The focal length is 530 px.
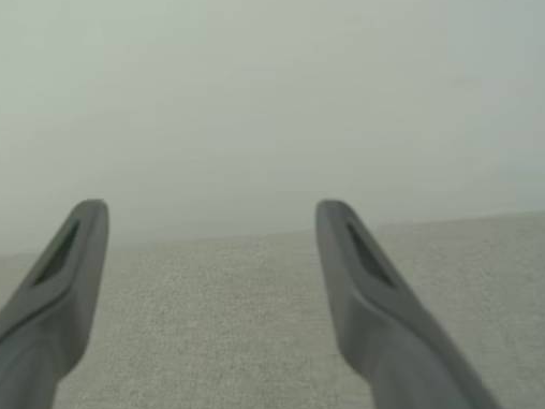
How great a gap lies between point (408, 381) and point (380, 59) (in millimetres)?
552

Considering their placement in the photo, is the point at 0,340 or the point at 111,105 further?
the point at 111,105

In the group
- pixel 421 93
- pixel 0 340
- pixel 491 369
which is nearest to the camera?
pixel 0 340

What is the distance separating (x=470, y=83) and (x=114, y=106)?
1.339 ft

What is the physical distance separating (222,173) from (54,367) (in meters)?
0.58

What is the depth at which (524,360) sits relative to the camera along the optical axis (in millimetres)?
311

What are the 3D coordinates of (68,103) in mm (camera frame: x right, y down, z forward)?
(-254, -126, 620)

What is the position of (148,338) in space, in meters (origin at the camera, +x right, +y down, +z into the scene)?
(-0.086, 0.092, 0.356)

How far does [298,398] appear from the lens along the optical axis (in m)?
0.30

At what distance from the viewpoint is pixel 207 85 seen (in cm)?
60.4

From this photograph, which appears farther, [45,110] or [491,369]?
[45,110]

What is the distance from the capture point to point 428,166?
63.9cm

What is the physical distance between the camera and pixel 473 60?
0.58 m

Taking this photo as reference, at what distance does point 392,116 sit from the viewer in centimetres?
61.4

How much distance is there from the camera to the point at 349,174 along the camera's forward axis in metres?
0.65

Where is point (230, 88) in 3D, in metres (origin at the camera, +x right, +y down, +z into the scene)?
(-0.050, -0.136, 0.605)

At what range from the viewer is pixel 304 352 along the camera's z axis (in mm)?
330

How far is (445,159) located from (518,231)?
0.670 feet

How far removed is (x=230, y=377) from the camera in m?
0.32

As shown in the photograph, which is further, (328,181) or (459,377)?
(328,181)

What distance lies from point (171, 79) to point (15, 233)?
329mm

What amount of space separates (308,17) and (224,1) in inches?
3.65

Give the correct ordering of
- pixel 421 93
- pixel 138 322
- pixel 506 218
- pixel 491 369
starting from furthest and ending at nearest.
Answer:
pixel 421 93 → pixel 506 218 → pixel 138 322 → pixel 491 369
